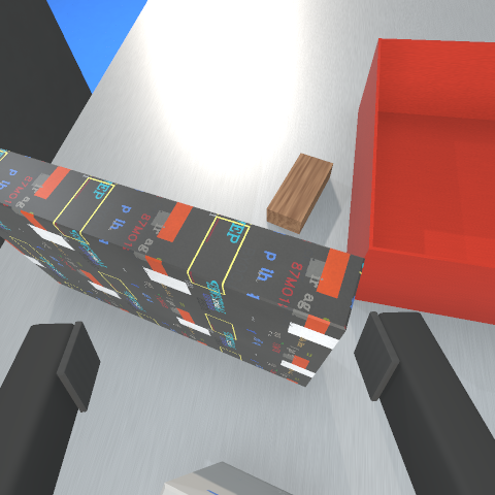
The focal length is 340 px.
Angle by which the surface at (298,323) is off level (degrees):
90
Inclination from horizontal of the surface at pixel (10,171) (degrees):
0
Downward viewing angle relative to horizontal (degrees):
60
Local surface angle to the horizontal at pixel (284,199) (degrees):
0
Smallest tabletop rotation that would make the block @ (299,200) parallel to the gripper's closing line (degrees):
58
